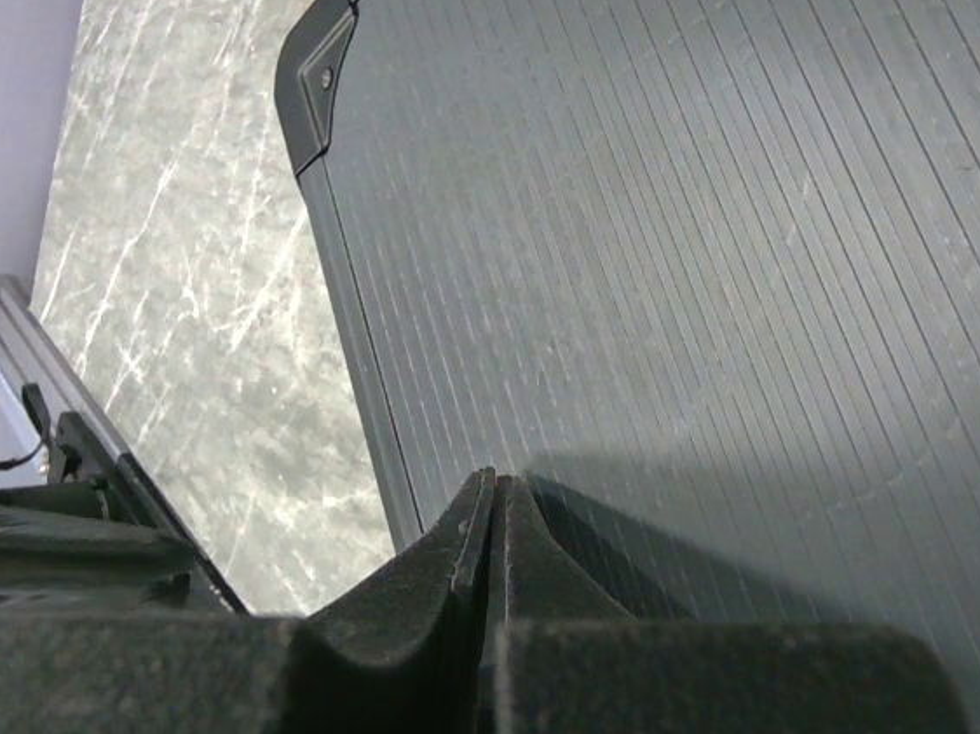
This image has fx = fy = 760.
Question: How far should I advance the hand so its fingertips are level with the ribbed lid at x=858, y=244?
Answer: Approximately 0.2 inches

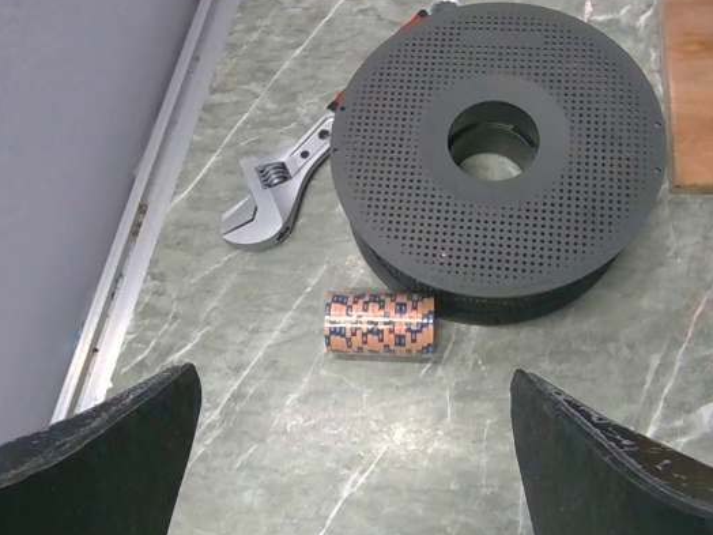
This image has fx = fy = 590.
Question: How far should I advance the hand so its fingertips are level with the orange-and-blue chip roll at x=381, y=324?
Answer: Approximately 5.5 inches

